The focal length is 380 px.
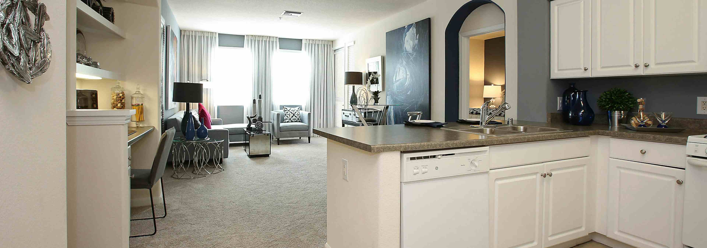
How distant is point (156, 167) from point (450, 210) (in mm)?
2061

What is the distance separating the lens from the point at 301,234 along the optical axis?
274 cm

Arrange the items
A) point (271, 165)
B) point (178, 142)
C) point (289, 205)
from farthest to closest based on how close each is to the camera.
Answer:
point (271, 165), point (178, 142), point (289, 205)

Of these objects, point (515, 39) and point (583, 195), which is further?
point (515, 39)

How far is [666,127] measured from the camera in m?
2.58

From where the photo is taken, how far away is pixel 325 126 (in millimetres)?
9312

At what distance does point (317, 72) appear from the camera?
9.09m

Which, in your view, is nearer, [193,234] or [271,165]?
[193,234]

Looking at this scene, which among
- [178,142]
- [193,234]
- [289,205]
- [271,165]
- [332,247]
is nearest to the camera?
[332,247]

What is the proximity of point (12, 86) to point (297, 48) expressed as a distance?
7.94 metres

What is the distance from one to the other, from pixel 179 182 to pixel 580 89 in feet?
14.0

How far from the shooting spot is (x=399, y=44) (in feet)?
20.5

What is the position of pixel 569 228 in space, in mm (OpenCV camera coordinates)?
(1370, 663, 2393)

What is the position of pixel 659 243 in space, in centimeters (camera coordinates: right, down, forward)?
(180, 70, 222)

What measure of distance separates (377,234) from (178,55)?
7078 millimetres

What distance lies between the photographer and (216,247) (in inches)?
98.4

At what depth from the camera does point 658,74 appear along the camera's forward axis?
250 cm

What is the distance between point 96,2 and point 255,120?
3557mm

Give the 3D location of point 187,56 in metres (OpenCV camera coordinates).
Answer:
(-3.51, -1.43, 7.97)

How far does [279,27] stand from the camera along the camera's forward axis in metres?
7.67

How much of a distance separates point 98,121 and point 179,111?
557cm

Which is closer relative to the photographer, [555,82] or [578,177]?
[578,177]

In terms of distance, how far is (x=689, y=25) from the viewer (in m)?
2.32
